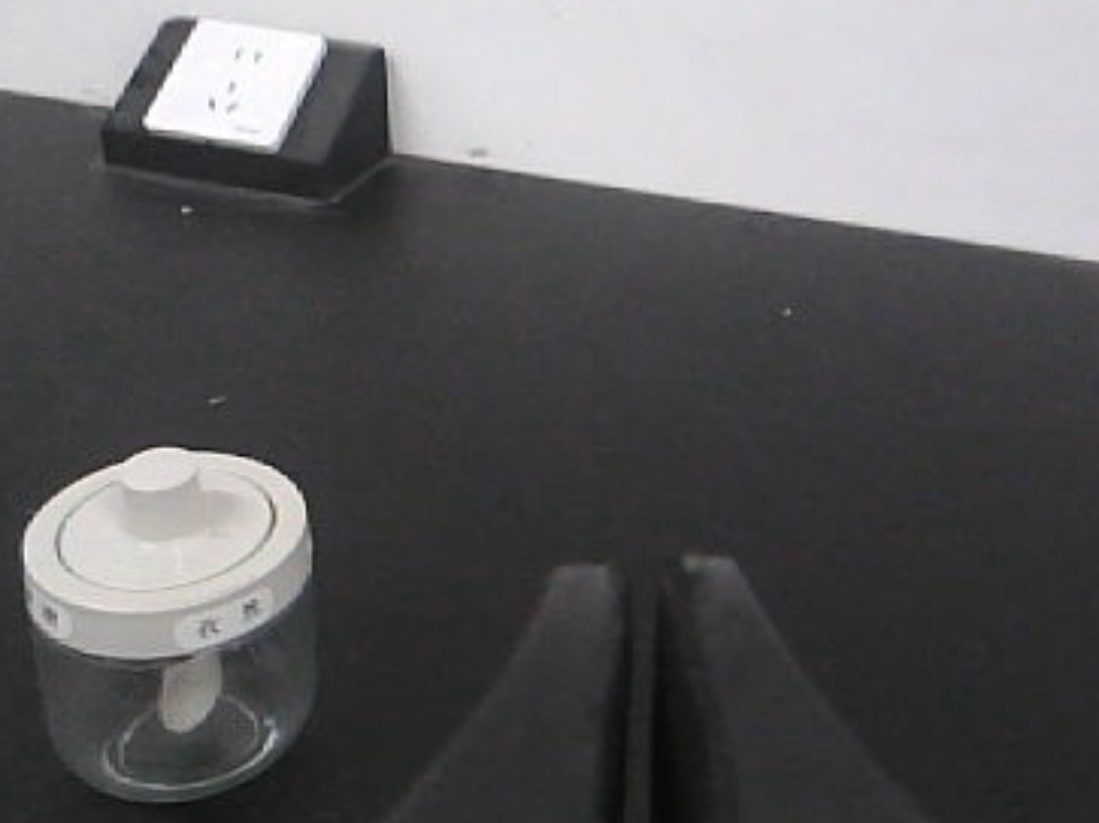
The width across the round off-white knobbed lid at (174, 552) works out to 8 cm.
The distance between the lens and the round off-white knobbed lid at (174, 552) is 42 cm.
